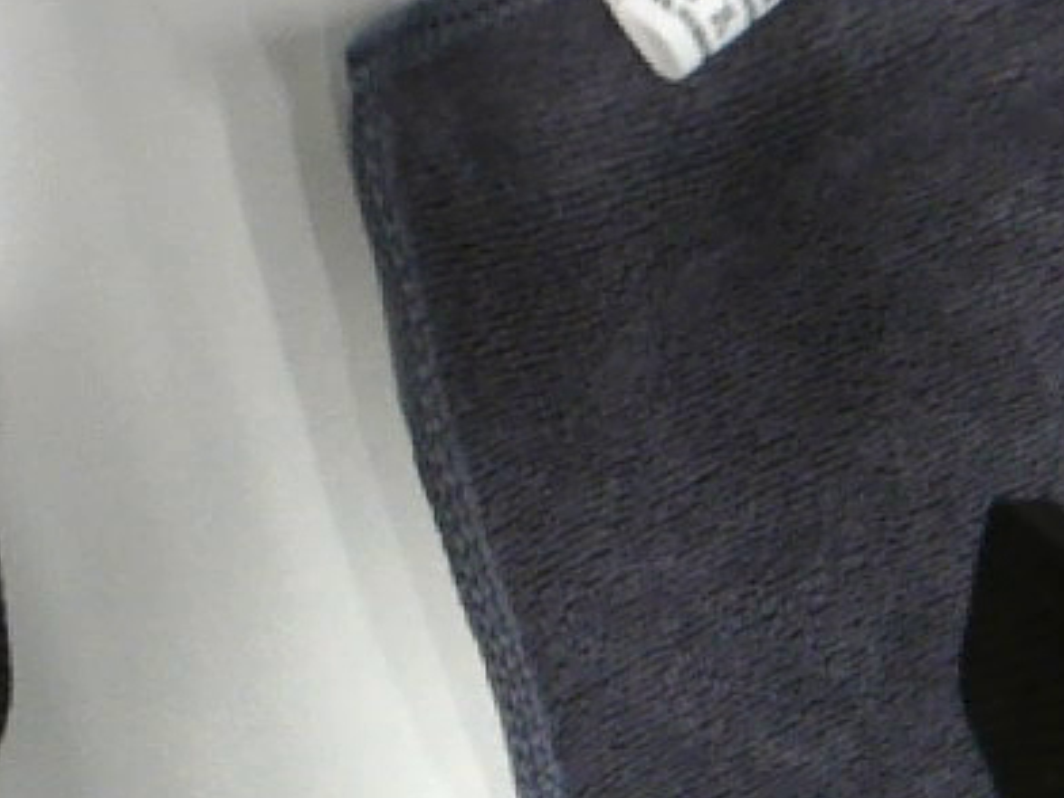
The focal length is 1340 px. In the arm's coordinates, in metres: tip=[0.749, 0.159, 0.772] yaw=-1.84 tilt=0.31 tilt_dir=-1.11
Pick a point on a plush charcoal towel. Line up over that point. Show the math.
Plush charcoal towel: at (1002, 221)
Spot straight below the gripper: (399, 458)
Offset right in the image: about 0.081 m
Offset up in the image: about 0.027 m
Image right, in the arm's axes = (cos(yaw), sin(yaw)) = (cos(-1.84), sin(-1.84)) = (-0.266, -0.964)
Image up, in the arm's axes = (-sin(yaw), cos(yaw)) = (0.964, -0.266)
Move = offset right * image right + offset up * image up = 0.081 * (-0.266, -0.964) + 0.027 * (0.964, -0.266) = (0.004, -0.085) m
Target = tip + move = (0.749, 0.159) + (0.004, -0.085) = (0.753, 0.074) m
Distance to move = sqrt(0.004^2 + (-0.085)^2) = 0.085 m
Lined up already (within 0.02 m)? 0.085 >= 0.02, so no
